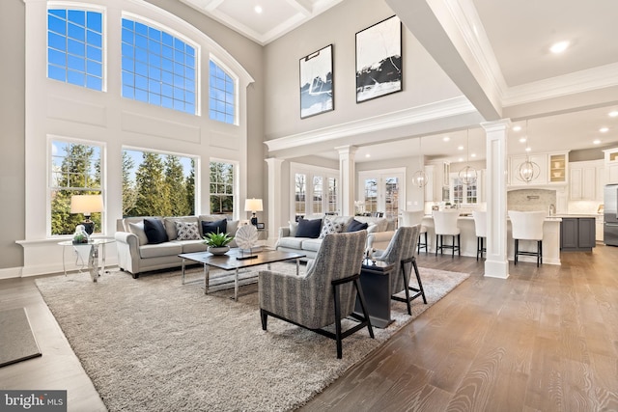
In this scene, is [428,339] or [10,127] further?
[10,127]

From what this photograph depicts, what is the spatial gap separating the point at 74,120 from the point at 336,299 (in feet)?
17.8

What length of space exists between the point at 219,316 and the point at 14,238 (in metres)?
3.95

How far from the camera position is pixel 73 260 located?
4914mm

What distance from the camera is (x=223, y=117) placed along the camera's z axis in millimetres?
7160

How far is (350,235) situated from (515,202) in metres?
10.1

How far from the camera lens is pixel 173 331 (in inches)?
101

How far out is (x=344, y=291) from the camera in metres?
2.30

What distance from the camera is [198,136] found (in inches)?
257

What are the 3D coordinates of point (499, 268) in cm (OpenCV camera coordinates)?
(294, 97, 455)

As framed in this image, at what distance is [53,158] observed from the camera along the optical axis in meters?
4.85

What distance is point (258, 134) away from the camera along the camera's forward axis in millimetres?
7734

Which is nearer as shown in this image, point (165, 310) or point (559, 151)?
point (165, 310)

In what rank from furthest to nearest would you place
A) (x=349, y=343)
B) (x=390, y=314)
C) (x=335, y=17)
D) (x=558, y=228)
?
(x=335, y=17) > (x=558, y=228) > (x=390, y=314) > (x=349, y=343)

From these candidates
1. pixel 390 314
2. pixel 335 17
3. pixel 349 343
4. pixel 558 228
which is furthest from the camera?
pixel 335 17

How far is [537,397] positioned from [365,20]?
6429mm

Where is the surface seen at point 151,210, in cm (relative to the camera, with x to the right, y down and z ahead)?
(-316, 10, 591)

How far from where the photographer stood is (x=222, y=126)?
6.99 metres

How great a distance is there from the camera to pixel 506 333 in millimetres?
2557

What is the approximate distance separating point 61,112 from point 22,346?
13.5 ft

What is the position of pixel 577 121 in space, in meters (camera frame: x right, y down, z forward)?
(5.60, -1.77, 6.15)

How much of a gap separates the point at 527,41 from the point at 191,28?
20.5 ft
